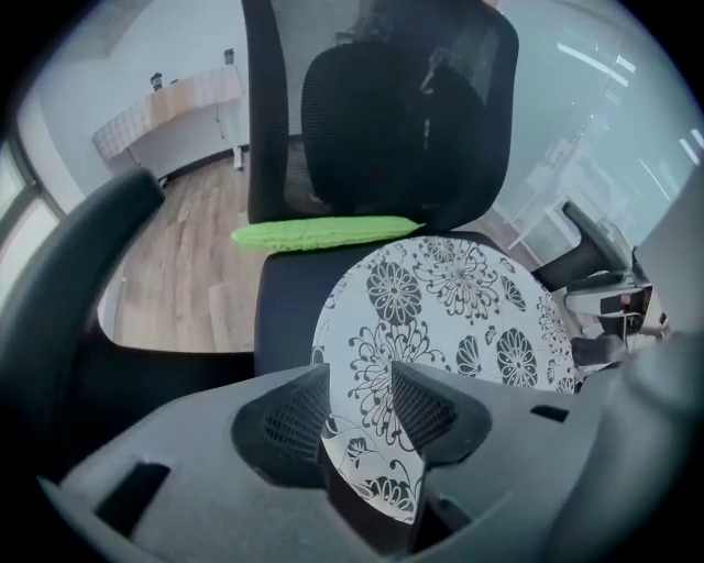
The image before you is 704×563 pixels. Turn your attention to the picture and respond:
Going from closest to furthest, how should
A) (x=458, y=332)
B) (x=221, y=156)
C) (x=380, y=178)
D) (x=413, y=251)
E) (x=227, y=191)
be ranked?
(x=458, y=332) → (x=380, y=178) → (x=413, y=251) → (x=227, y=191) → (x=221, y=156)

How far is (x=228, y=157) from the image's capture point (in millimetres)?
1299

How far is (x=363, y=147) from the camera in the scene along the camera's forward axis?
17.6 cm

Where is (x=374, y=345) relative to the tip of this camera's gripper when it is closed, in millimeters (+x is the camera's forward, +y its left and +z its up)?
(58, -12, -14)

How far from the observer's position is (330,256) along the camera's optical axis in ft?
0.794

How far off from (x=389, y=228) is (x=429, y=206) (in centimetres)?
9.4

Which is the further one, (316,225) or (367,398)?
(316,225)

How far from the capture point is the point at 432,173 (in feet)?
0.741

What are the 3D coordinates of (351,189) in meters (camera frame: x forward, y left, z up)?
(0.219, 0.006, 0.132)

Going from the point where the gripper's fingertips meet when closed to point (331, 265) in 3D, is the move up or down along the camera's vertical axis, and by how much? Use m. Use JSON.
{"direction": "up", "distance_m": 0.076}

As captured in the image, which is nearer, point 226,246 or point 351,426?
point 351,426

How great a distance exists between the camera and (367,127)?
0.159 m

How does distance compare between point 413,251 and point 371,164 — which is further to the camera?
point 413,251

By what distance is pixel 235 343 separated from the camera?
1.689ft

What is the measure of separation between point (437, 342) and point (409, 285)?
0.081 meters

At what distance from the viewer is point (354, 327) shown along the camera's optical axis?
0.573 feet

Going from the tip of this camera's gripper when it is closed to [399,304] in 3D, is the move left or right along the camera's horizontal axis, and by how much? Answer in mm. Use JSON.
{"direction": "right", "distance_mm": 47}

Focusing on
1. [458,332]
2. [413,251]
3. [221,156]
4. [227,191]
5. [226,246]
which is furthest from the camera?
[221,156]

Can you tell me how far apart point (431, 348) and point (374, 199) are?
22.5 centimetres

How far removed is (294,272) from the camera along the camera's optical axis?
21.4cm

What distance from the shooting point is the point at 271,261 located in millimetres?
219

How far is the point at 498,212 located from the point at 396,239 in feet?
6.006

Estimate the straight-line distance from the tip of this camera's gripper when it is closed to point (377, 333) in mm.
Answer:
68

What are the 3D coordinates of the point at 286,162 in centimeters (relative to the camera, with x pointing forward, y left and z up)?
(15.8, 7.9, 13.7)

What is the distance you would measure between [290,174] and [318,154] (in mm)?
40

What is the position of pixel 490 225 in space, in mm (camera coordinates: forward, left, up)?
(1153, -1144, 477)

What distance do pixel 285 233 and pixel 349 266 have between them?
0.099 metres
